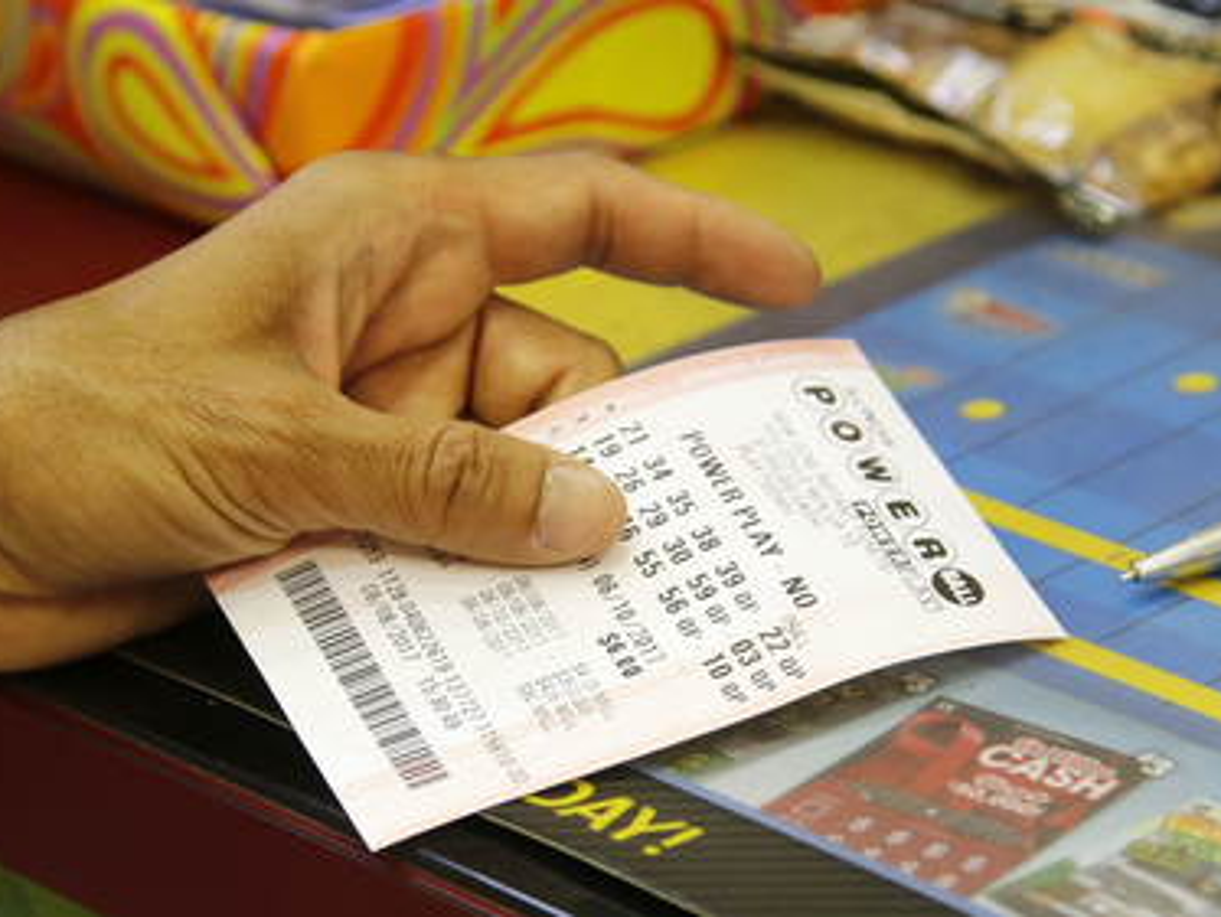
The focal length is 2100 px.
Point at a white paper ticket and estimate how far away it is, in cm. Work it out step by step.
Position in the image: (644, 621)
Endpoints: (285, 706), (951, 484)
Apparent size = √((951 − 285)² + (706 − 484)²) = 702 px
Actual size ≈ 13.0 cm
Depth = focal length × actual size / apparent size = 2100 × 13.0 / 702 = 38.9 cm
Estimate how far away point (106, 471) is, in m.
0.394
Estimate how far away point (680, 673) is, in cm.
37.7
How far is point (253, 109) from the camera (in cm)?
51.0
